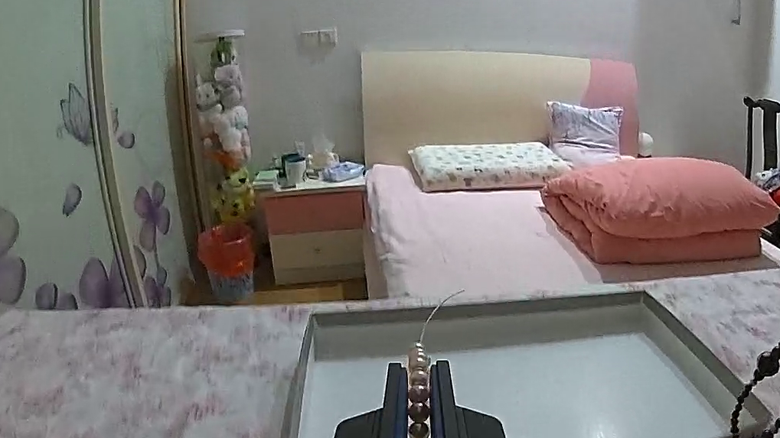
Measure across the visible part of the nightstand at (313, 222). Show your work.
Actual span ≈ 46.9 cm
Edge pixels: (310, 179), (318, 281)
Apparent span = √((318 - 310)² + (281 - 179)²) = 102 px
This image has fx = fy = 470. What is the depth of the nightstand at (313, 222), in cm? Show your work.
Distance from the camera = focal length × actual span / apparent span = 470 × 46.9 / 102 = 216.1 cm
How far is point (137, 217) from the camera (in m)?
1.54
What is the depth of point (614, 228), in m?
1.23
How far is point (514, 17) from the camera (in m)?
2.13
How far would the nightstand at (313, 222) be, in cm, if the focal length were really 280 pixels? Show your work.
Distance from the camera = focal length × actual span / apparent span = 280 × 46.9 / 102 = 128.7 cm
